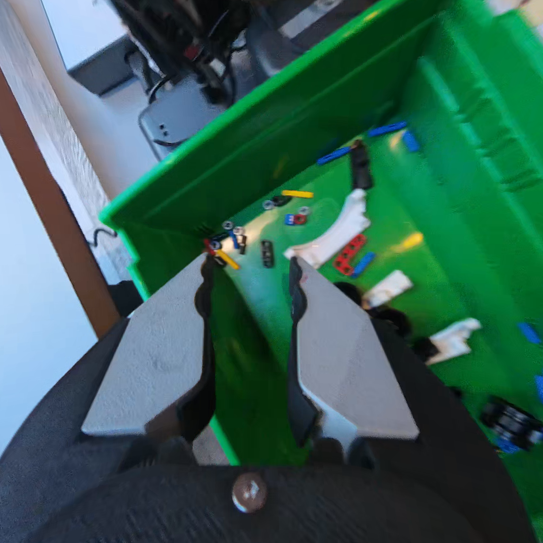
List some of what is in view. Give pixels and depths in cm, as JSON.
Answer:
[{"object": "green bin", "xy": [281, 132], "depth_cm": 18.5}]

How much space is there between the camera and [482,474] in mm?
56

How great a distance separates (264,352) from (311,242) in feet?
0.322

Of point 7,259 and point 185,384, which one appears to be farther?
point 7,259

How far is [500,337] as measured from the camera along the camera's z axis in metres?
0.225

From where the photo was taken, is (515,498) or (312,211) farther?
(312,211)

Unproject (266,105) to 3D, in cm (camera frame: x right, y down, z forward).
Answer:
(-0.4, -8.5, 15.7)

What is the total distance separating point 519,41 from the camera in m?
0.136

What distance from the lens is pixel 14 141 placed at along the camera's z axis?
216 millimetres

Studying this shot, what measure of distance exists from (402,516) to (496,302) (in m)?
0.229

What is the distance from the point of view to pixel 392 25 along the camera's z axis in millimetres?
152

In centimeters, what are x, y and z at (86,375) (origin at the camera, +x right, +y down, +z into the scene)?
(-4.7, 2.7, 7.0)

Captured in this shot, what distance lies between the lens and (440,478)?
5.5cm

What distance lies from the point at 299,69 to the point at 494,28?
0.280ft

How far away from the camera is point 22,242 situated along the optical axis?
205 mm

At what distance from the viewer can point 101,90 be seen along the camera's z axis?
269 mm

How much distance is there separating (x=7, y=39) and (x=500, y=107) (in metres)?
0.399
